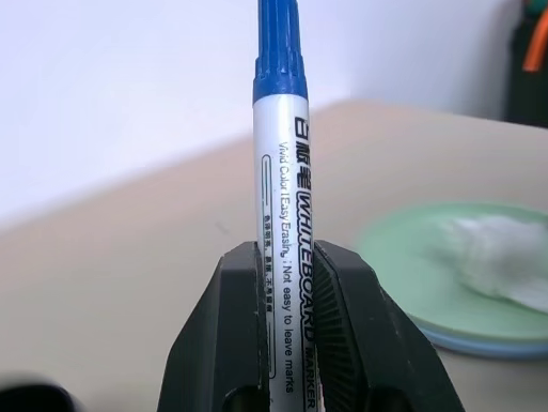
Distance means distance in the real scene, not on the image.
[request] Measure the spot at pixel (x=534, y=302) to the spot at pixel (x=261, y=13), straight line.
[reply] 29.4 centimetres
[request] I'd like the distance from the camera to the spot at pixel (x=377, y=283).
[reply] 7.5 centimetres
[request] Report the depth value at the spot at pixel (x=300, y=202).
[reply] 9.5 centimetres
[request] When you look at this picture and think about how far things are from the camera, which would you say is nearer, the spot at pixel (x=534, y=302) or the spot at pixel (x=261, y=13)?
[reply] the spot at pixel (x=261, y=13)
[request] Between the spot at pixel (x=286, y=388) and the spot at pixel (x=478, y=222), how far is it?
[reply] 31.4 centimetres
